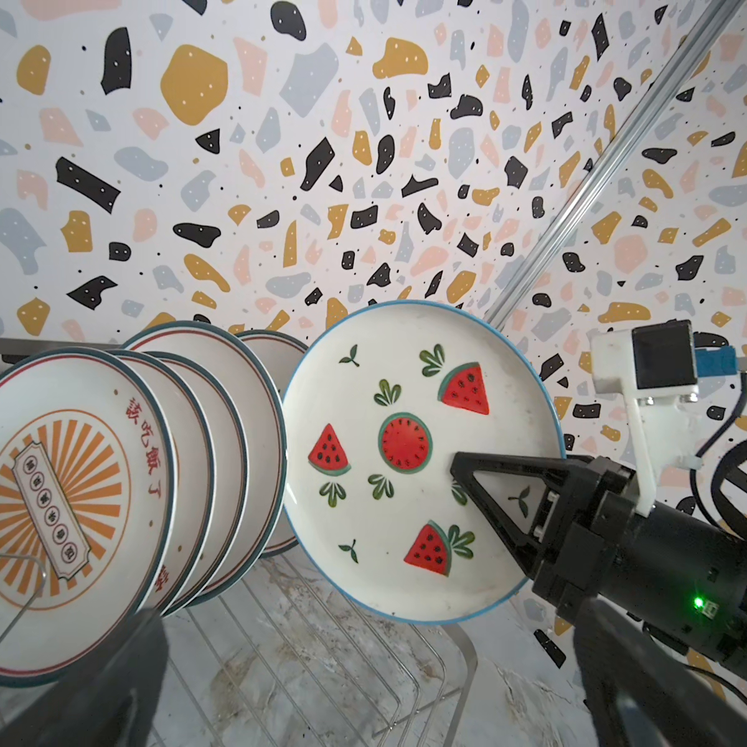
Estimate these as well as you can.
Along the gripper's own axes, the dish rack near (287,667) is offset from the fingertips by 0.070 meters to the left, 0.280 meters down and 0.169 meters forward.
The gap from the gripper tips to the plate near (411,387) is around 0.213 meters.
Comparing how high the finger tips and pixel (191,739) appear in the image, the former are higher.
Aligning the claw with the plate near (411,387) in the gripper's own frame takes 0.033 meters to the right and 0.042 meters down.
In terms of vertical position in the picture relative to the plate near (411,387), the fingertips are further down.
